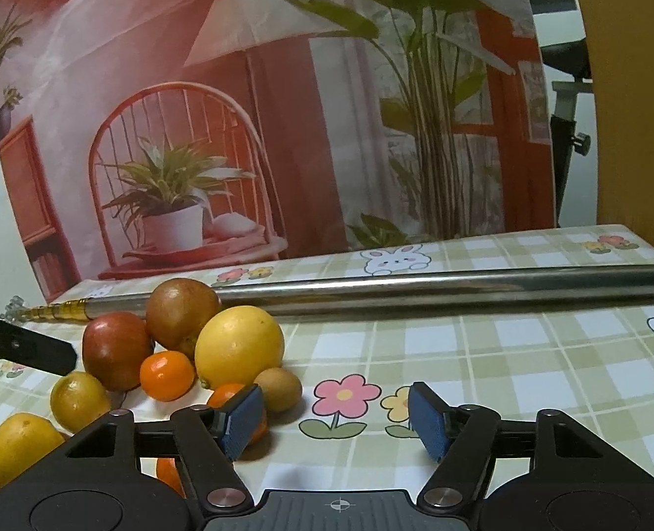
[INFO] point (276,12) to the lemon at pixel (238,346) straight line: 57 cm
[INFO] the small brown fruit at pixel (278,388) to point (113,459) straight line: 14 cm
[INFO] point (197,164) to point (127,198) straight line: 18 cm
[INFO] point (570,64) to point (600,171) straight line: 40 cm
